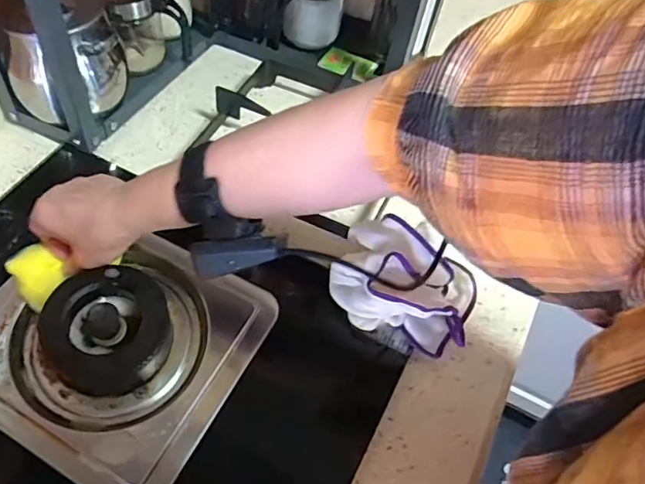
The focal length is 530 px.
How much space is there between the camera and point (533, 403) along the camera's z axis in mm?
1144

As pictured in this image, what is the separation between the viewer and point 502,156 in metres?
0.25

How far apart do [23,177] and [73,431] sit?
297 millimetres

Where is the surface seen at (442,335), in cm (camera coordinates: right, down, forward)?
(10.0, 8.1, 47.2)

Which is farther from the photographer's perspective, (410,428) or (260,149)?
(410,428)

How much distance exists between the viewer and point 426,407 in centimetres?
44.2

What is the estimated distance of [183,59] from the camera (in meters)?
0.65

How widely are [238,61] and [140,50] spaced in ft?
0.41

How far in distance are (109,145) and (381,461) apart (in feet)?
1.42

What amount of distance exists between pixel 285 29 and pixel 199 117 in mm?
170

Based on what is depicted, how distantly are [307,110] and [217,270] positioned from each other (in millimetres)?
140

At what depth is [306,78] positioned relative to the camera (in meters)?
0.64

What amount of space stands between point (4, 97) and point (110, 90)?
120mm

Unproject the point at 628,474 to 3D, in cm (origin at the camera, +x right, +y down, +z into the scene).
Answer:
(10.4, 8.1, 19.9)

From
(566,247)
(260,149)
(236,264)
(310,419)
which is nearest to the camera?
(566,247)

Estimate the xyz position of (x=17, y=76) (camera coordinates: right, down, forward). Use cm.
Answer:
(-32.4, -17.6, 52.6)

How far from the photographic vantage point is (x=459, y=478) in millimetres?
414

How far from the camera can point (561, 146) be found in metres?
0.23

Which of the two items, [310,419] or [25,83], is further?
[310,419]

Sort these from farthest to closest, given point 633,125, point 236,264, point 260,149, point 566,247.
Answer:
point 236,264 > point 260,149 > point 566,247 > point 633,125

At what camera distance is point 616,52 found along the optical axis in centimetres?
20.9

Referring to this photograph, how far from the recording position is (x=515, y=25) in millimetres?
260

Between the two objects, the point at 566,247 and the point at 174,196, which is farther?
the point at 174,196
